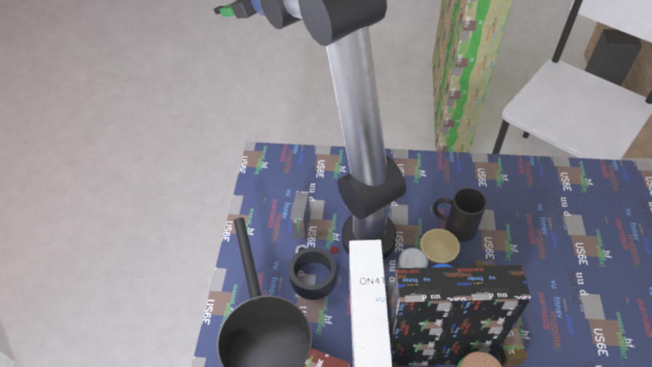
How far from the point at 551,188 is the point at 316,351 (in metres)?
0.689

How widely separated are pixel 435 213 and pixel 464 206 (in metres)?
0.066

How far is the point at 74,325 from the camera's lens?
2053mm

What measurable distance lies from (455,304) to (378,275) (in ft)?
0.577

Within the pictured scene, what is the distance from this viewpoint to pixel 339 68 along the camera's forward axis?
816 mm

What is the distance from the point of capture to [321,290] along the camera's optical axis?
1.064 meters

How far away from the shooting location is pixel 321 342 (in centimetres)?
103.6

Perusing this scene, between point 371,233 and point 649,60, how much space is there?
69.03 inches

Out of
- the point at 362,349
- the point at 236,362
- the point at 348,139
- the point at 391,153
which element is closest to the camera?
the point at 362,349

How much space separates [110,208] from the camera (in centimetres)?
238.0

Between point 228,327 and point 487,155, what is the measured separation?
0.734m

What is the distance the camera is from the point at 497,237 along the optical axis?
45.79 inches

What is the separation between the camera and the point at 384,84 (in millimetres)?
2799

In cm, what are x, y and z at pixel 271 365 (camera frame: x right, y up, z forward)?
(-10.3, -34.5, 100.8)

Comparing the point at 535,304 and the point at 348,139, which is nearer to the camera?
the point at 348,139

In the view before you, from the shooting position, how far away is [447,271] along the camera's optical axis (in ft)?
2.622

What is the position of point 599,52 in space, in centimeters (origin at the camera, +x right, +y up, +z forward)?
(111.8, 53.5, 218.1)

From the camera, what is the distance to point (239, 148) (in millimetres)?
2567

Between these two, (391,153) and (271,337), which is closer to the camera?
(271,337)

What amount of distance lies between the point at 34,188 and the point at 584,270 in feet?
7.632

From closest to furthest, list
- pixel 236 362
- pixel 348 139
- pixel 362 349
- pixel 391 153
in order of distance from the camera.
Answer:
1. pixel 362 349
2. pixel 348 139
3. pixel 236 362
4. pixel 391 153

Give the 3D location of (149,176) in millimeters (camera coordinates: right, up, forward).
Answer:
(-822, 32, 2482)

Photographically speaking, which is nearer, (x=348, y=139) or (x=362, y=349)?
(x=362, y=349)
